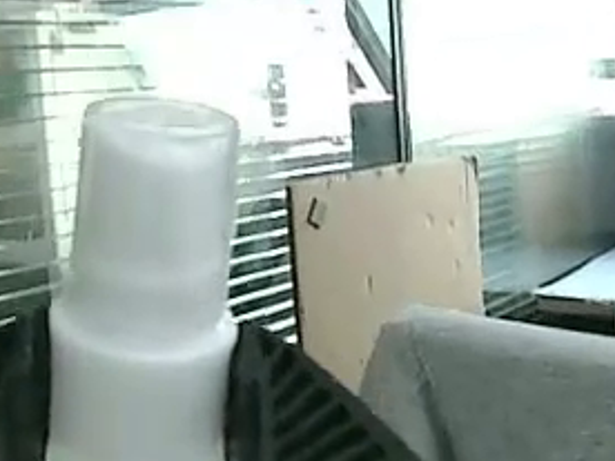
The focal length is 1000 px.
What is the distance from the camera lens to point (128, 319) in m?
0.122

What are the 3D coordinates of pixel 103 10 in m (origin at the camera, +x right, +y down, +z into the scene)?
(-0.207, -0.226, 1.005)

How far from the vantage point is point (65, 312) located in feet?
0.414

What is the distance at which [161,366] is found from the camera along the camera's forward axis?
0.123 m

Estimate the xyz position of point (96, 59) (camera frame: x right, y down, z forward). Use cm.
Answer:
(-21.3, -17.5, 100.0)

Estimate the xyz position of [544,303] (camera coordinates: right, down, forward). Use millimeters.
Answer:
(352, 110, 1575)

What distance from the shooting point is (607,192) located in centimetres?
183.7

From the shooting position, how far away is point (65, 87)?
3.183 ft

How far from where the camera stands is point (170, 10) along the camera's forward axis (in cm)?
107.7

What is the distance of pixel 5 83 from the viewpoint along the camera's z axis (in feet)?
3.003

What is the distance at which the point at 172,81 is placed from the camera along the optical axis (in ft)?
3.544

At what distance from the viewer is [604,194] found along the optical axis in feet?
6.006
